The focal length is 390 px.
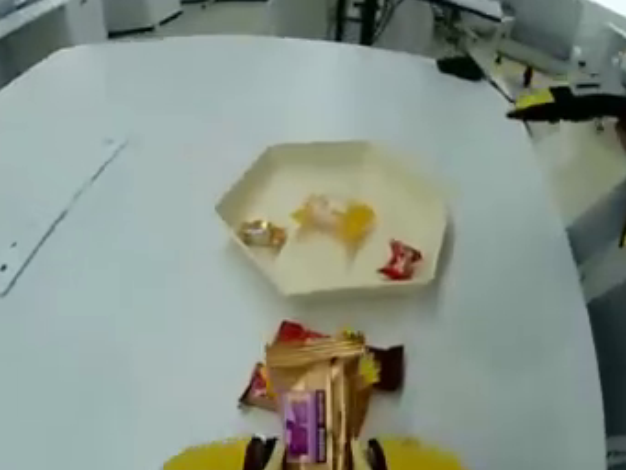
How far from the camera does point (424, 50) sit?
2708mm

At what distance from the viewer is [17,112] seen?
0.599 metres

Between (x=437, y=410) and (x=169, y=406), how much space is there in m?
0.196

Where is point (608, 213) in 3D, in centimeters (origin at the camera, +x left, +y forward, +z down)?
(-33.7, 35.0, -3.3)

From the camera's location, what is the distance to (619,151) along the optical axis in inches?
86.30

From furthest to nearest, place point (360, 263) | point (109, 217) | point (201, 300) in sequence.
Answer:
point (109, 217) → point (360, 263) → point (201, 300)

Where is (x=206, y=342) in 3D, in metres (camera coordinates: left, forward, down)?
(0.083, 0.286, 0.082)

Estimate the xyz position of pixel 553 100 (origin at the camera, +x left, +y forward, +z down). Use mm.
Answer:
(-223, 297, -132)

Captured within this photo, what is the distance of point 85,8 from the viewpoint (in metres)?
2.193

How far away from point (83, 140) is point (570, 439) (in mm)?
685

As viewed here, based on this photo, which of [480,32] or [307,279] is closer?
[307,279]

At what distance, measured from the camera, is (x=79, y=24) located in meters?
2.202

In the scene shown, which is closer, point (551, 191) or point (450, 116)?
point (551, 191)

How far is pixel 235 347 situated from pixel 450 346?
0.171m

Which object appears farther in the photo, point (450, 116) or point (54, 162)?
point (450, 116)

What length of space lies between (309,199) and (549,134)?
245.7cm

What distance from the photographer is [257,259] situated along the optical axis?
318mm

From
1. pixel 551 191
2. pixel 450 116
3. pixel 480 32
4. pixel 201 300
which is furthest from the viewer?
pixel 480 32

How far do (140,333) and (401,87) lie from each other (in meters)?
0.559

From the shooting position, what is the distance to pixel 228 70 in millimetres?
656

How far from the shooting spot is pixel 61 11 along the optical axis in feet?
6.584

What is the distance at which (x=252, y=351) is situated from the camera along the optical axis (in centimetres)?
28.3
